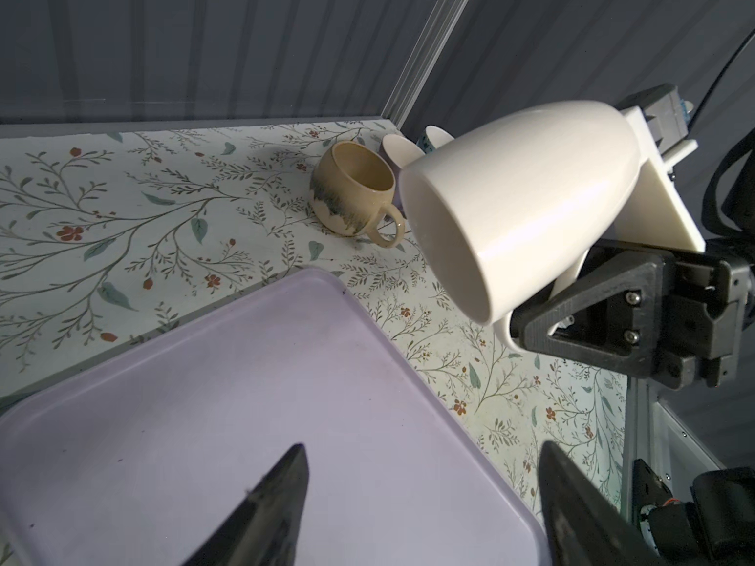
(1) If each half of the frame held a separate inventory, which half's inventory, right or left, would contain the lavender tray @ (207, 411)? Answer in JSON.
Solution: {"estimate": "left"}
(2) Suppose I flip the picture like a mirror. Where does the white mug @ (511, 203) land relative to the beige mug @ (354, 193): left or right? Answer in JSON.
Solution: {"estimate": "left"}
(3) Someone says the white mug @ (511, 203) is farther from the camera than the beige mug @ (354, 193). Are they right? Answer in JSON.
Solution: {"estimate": "no"}
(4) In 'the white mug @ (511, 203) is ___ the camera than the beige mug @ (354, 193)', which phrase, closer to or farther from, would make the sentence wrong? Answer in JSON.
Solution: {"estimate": "farther from"}
